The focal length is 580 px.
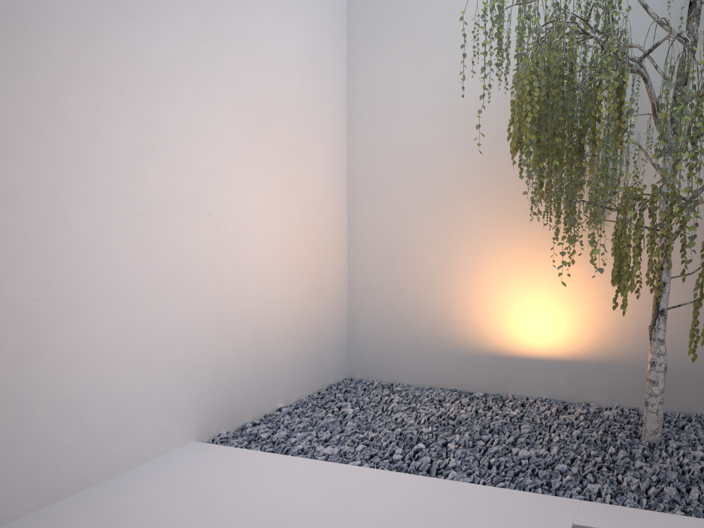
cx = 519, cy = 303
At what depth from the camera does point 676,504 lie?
2.60m

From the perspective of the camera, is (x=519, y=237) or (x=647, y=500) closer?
(x=647, y=500)

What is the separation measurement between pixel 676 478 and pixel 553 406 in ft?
3.96

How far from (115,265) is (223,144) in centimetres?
91

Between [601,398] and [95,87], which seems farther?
[601,398]

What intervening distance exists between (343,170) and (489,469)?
2566 mm

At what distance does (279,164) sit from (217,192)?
1.79 ft

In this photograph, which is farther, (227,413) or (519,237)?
(519,237)

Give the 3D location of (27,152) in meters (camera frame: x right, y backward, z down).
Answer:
(-1.89, -2.23, -0.58)

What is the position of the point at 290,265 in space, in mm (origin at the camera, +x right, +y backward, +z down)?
(-1471, -3778, -249)

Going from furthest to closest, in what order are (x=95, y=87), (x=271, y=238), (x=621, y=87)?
(x=271, y=238)
(x=95, y=87)
(x=621, y=87)

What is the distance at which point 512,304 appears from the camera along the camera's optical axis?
4.08 metres

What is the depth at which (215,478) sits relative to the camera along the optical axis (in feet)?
8.82

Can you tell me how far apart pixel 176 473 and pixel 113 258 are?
1.04m

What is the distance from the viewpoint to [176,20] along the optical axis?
2.82 m

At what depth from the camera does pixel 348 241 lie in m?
4.39

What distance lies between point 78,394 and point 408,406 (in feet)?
5.99

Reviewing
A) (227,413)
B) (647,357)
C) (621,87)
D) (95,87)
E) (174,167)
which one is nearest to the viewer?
(621,87)

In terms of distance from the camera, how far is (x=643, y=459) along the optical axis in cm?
309

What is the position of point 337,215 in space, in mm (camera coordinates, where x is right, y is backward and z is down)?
(-1314, -4239, -642)

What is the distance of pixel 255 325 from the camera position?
3508 millimetres

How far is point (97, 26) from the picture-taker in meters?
2.46

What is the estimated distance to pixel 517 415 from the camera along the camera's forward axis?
3.73m
